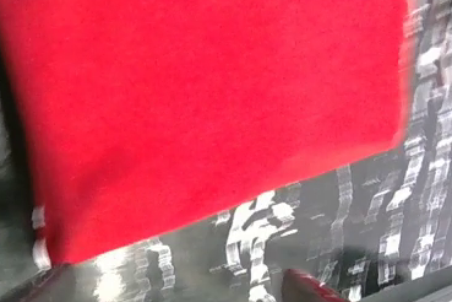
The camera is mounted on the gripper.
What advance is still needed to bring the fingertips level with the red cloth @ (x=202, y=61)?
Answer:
The red cloth @ (x=202, y=61) is 3.5in ahead.
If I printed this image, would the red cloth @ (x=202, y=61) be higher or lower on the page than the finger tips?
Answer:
In the image, the red cloth @ (x=202, y=61) appears higher than the finger tips.
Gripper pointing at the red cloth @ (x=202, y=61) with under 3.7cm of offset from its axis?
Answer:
yep
